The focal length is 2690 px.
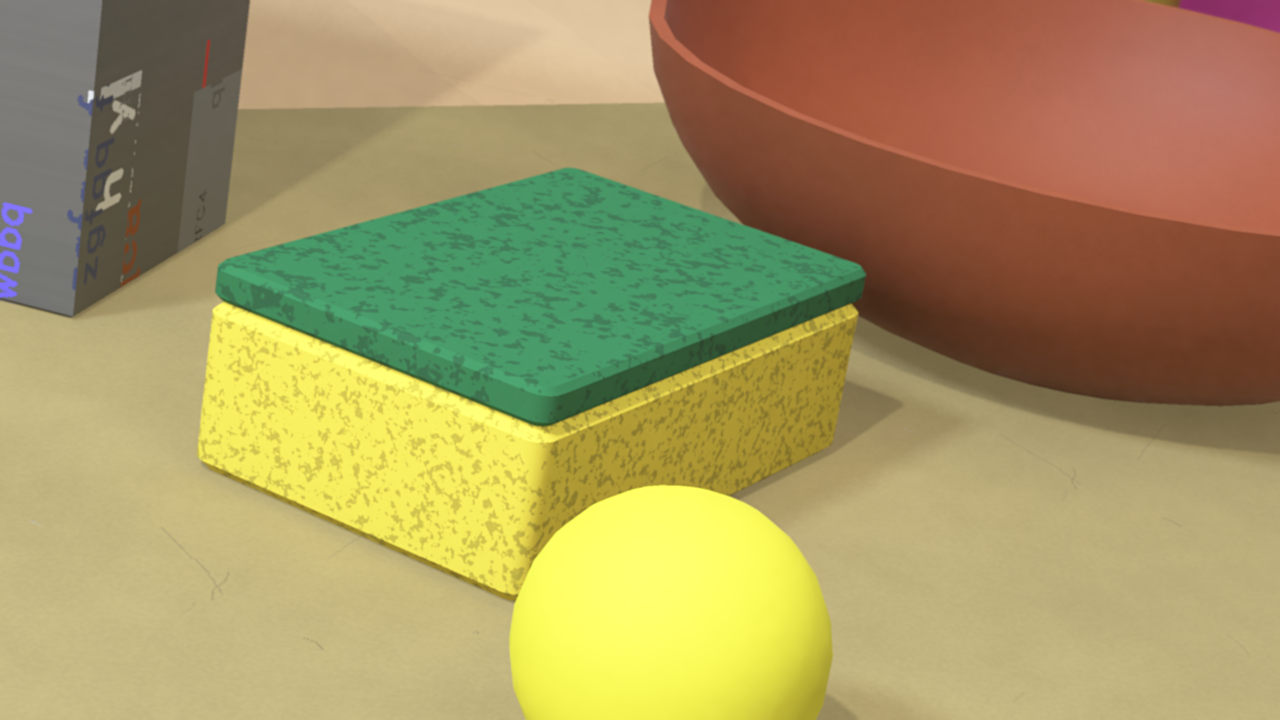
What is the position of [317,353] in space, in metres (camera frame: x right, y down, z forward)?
(-0.047, -0.001, 0.390)

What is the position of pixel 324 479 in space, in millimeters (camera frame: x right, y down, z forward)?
(-46, 18, 394)

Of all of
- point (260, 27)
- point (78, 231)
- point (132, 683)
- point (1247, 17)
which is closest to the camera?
point (132, 683)

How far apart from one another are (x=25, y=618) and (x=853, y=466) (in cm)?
15.4

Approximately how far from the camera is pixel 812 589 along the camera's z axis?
325mm

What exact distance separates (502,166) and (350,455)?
0.667 feet

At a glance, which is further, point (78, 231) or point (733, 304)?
point (78, 231)

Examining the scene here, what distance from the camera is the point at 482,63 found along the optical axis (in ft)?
2.191

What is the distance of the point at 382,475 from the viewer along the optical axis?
388 millimetres

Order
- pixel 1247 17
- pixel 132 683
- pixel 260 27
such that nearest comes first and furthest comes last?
pixel 132 683, pixel 260 27, pixel 1247 17

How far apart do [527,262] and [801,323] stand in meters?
0.046

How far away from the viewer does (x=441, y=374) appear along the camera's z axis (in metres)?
0.378

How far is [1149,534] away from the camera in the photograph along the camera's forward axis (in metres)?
0.445

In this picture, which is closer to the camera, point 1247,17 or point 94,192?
point 94,192

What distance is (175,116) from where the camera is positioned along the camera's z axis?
1.575 feet

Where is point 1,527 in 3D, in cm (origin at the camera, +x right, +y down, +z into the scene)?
(-9.0, 2.4, 37.9)

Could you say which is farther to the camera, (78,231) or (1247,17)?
(1247,17)

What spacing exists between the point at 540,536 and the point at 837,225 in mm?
112

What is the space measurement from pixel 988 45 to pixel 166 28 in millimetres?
215

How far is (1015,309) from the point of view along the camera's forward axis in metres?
0.459

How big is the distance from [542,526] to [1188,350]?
0.137 metres

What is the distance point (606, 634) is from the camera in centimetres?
31.4

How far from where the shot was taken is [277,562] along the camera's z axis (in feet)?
1.255
